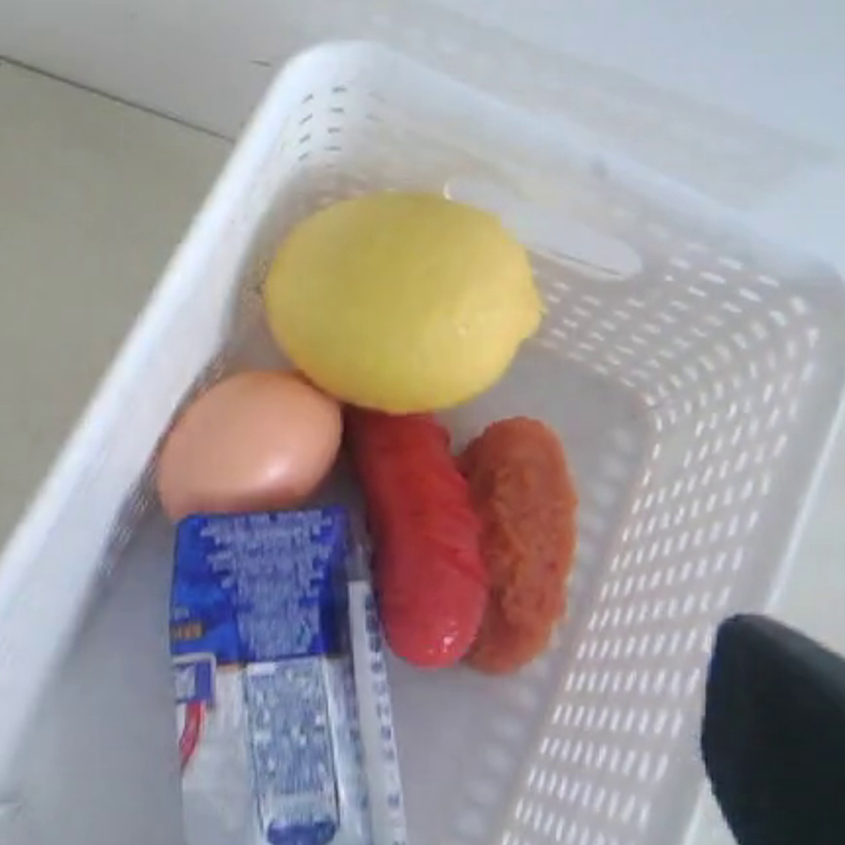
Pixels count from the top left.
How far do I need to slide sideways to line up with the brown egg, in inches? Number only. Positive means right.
-0.6

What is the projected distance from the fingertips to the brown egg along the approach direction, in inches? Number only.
5.1

